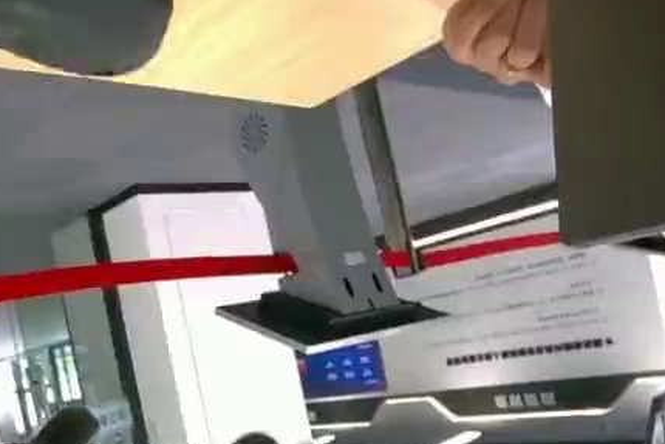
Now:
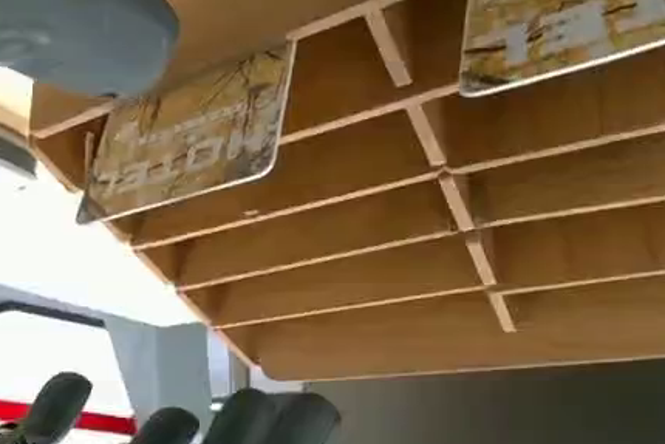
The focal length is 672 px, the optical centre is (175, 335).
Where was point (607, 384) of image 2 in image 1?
out of view
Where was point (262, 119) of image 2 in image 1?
out of view
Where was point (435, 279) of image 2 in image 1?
out of view
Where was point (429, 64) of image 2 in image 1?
out of view
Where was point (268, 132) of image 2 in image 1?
out of view
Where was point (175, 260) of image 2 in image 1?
out of view
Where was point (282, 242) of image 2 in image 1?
out of view
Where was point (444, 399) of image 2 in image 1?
out of view
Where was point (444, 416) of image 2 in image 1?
out of view
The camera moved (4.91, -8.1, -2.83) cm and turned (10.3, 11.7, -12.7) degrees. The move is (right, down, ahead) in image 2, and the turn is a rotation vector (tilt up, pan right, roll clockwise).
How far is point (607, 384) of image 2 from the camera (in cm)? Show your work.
Same point in image 1: out of view, so can't triangulate
Depth ≈ 25.9 cm
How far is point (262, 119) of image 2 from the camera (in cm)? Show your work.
Same point in image 1: out of view, so can't triangulate
Depth ≈ 14.0 cm
